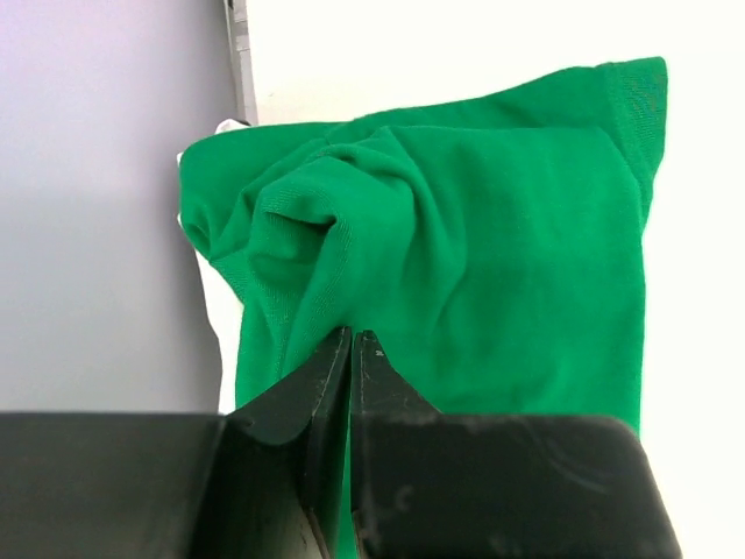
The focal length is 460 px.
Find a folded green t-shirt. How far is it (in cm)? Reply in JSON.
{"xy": [489, 268], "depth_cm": 17.6}
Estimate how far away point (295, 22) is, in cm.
26.3
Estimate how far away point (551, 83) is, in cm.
18.5
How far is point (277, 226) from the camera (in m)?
0.14
